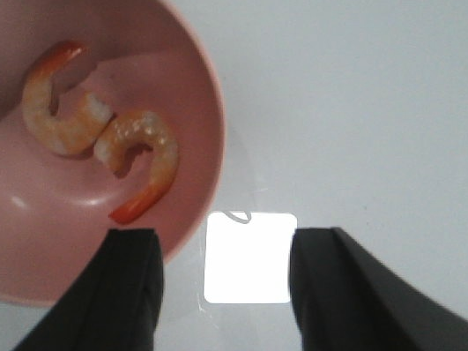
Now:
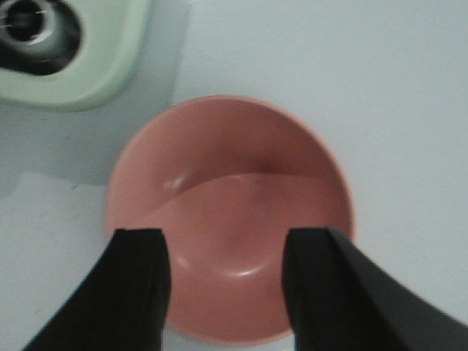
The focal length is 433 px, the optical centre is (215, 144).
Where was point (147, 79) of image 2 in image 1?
out of view
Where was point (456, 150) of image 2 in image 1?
[296, 31]
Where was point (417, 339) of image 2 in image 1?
on the gripper
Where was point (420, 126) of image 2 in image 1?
[254, 9]
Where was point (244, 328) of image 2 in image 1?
hidden
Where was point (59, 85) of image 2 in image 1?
out of view
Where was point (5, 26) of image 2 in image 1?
out of view
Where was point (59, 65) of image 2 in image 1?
out of view
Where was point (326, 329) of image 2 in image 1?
on the gripper
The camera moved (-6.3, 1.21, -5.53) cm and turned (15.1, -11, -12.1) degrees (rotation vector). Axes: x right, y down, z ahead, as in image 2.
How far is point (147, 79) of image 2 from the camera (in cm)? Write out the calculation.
Match in image 1: out of view, so can't triangulate
Depth by eye ≈ 31.5 cm
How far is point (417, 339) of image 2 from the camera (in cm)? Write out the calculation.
Match in image 1: it moves with the camera, so can't triangulate
Depth by eye ≈ 6.9 cm
